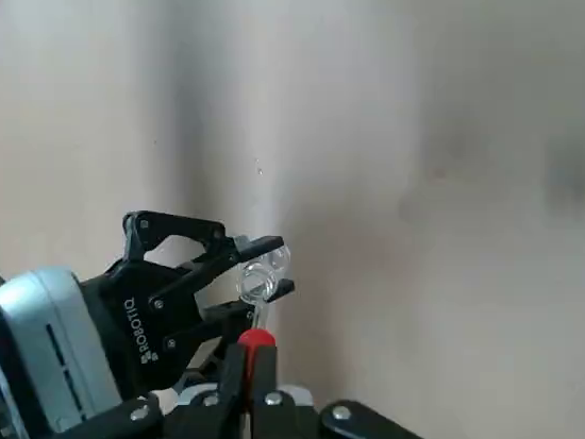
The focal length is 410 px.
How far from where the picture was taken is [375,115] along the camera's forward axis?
40.0cm

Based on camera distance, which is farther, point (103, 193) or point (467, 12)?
point (103, 193)

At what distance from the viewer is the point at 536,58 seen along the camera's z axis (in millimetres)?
330

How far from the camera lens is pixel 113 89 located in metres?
0.574

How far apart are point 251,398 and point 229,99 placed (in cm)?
41.7

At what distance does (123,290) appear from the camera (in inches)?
8.98

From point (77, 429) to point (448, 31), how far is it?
0.383 meters

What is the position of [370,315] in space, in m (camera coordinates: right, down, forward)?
(0.083, 0.102, 0.442)

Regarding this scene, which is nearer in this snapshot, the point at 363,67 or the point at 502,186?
the point at 502,186

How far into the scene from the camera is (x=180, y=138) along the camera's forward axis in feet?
1.732

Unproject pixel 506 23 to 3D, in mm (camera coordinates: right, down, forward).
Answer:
(172, -157, 335)

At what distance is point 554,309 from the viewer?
357mm

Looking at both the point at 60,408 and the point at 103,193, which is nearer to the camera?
the point at 60,408

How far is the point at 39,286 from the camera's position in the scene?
139mm

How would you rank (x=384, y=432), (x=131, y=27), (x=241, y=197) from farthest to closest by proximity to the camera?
(x=131, y=27) → (x=241, y=197) → (x=384, y=432)

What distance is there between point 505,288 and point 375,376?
169mm

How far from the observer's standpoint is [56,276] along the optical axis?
144mm

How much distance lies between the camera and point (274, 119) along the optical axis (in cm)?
45.5

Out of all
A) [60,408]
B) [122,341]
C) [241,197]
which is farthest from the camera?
[241,197]

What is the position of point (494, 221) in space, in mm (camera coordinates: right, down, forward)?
(177, 2, 367)

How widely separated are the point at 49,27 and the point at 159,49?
0.243 meters

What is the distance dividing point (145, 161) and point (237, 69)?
197mm

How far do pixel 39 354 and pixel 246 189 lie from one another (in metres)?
0.365
